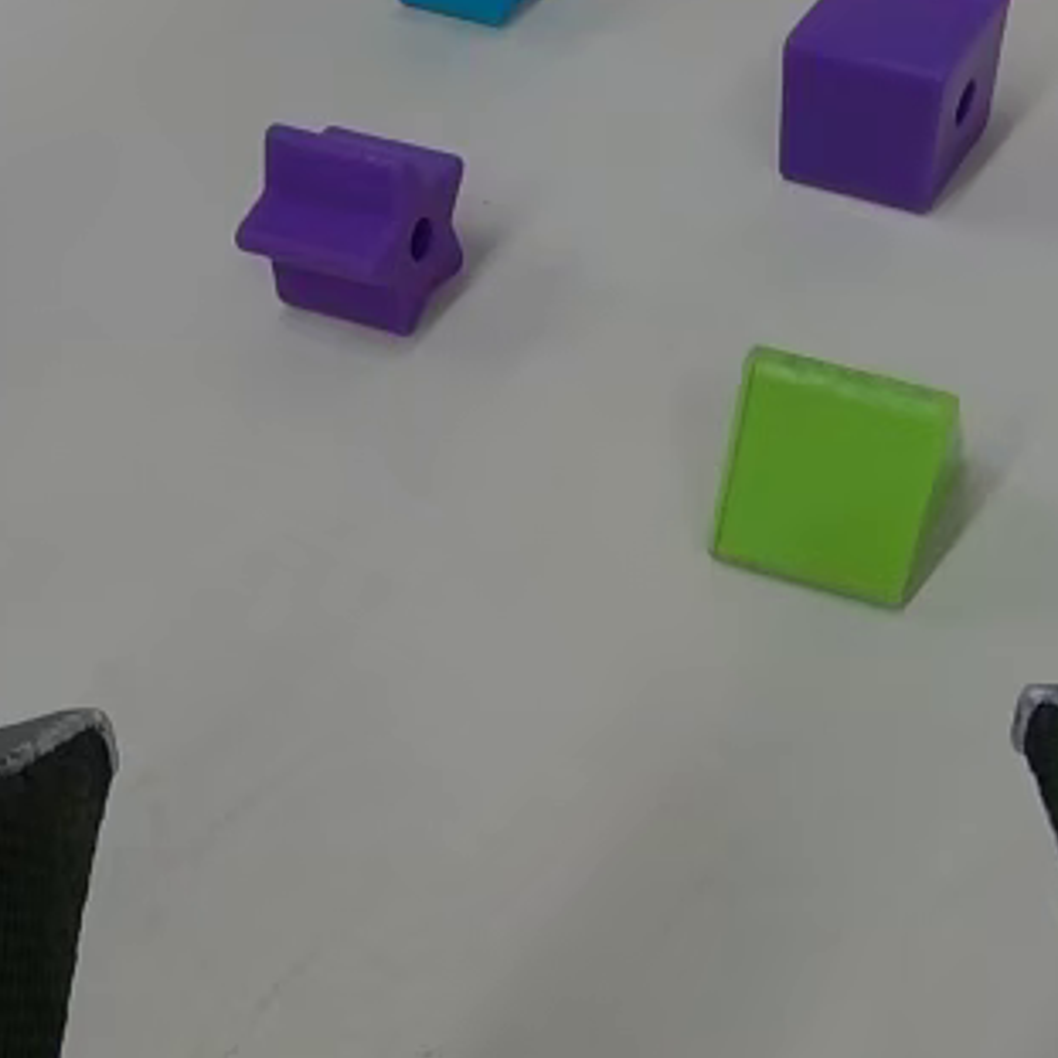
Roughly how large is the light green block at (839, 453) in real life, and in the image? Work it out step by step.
Actual size ~ 3.0 cm
Endpoints: (807, 582), (860, 371)
Apparent size = sqrt((860 - 807)**2 + (582 - 371)**2) = 218 px
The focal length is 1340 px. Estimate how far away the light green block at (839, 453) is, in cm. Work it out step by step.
Depth = focal length * actual size / apparent size = 1340 * 3.0 / 218 = 18.4 cm
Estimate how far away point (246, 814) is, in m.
0.183
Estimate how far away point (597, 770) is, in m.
0.177
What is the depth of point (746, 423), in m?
0.187
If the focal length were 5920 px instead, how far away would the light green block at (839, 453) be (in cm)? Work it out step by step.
Depth = focal length * actual size / apparent size = 5920 * 3.0 / 218 = 81.5 cm
